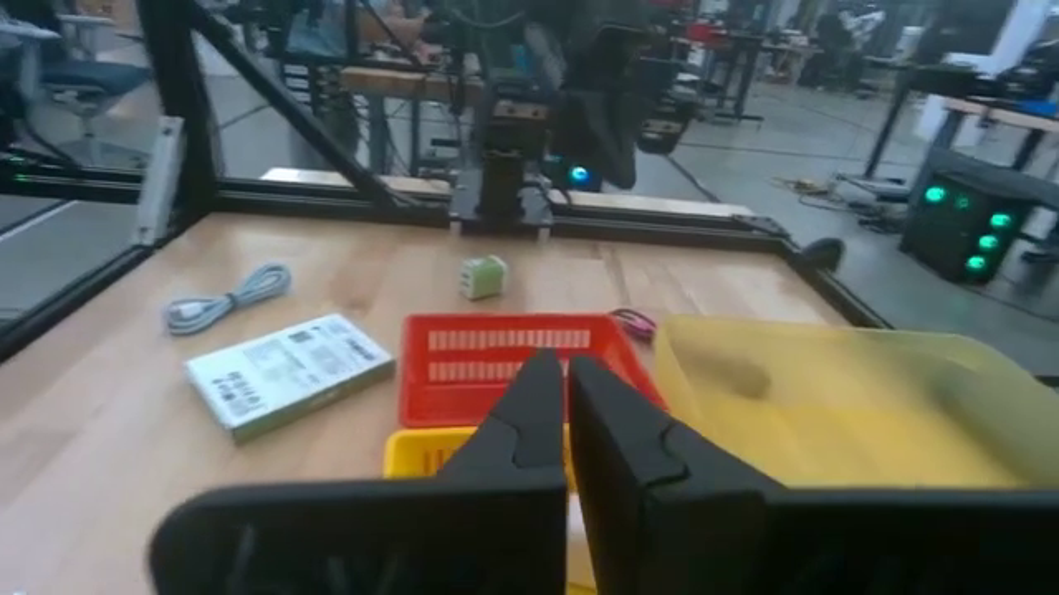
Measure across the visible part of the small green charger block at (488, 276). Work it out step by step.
Physical size ≈ 4.4 cm
Endpoints: (461, 281), (506, 273)
Size in pixels = √((506 − 461)² + (281 − 273)²) = 46 px
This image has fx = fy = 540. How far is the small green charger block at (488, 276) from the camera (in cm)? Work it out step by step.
Distance from the camera = focal length × physical size ÷ size in pixels = 540 × 4.4 ÷ 46 = 51.7 cm
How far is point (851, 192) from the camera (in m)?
3.84
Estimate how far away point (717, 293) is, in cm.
59.2
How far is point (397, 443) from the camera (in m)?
0.28
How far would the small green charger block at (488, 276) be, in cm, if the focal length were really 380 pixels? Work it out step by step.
Distance from the camera = focal length × physical size ÷ size in pixels = 380 × 4.4 ÷ 46 = 36.3 cm
